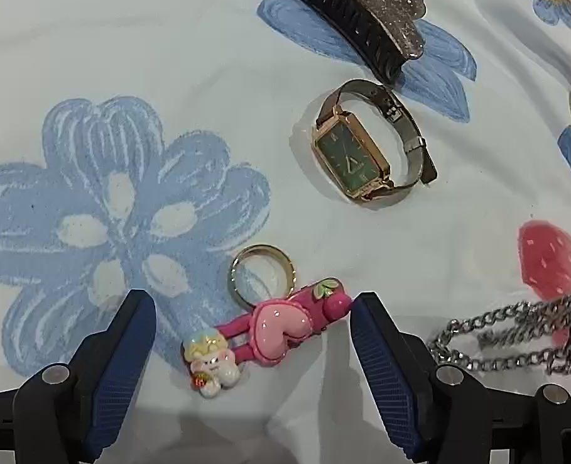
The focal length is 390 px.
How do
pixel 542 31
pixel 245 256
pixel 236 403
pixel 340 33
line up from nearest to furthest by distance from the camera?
1. pixel 236 403
2. pixel 245 256
3. pixel 340 33
4. pixel 542 31

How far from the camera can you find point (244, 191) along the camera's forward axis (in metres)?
0.15

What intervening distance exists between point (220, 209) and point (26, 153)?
0.07 meters

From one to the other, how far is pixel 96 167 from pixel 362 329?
0.10m

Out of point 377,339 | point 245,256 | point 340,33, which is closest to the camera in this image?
point 377,339

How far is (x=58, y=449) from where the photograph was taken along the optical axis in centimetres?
5.6

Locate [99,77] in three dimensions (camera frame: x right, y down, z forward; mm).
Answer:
(-74, -61, 134)

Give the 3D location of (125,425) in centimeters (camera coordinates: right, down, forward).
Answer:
(-4.7, 6.0, 10.0)

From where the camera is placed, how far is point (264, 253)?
0.458ft

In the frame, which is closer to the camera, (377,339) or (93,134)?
(377,339)

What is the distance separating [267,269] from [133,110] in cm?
7.9

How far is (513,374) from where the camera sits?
0.521 ft

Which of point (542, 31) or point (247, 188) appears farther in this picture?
point (542, 31)

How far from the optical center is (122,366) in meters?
0.09

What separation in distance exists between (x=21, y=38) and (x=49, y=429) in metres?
0.15

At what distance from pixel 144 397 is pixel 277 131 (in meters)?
0.12

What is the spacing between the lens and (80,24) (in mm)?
137

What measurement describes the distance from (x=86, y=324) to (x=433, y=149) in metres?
0.18

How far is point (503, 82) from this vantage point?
0.28 m

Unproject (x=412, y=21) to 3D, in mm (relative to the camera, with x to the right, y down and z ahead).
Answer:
(75, -118, 189)

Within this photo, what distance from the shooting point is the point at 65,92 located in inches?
4.97

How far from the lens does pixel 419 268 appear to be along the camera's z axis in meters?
0.16

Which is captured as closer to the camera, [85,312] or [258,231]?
[85,312]
